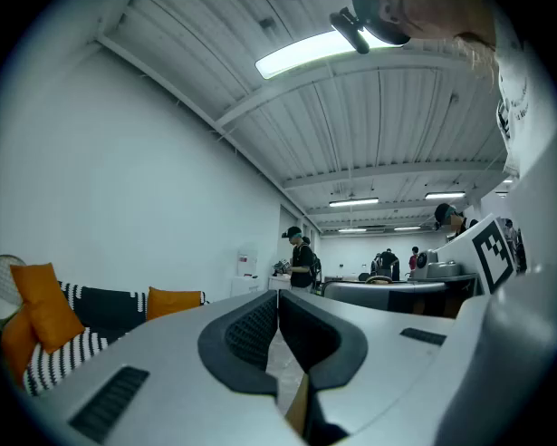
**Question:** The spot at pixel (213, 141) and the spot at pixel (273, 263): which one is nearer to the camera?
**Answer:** The spot at pixel (213, 141)

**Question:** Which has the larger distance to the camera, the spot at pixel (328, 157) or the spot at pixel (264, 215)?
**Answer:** The spot at pixel (264, 215)

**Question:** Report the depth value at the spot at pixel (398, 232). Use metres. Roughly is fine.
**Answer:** Around 4.1m

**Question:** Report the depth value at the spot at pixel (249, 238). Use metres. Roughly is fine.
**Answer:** Around 2.1m

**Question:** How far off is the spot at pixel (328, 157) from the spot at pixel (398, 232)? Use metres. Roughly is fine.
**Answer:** Around 4.3m

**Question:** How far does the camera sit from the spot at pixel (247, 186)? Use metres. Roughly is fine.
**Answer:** Around 2.2m

